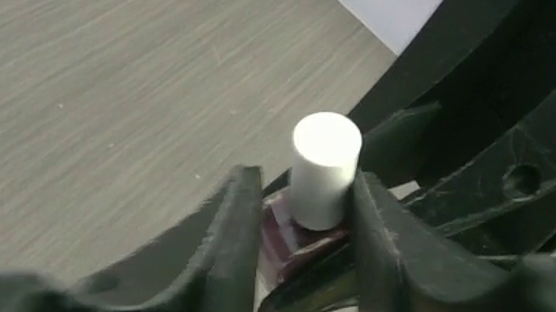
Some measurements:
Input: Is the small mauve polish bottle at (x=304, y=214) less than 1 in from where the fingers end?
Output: yes
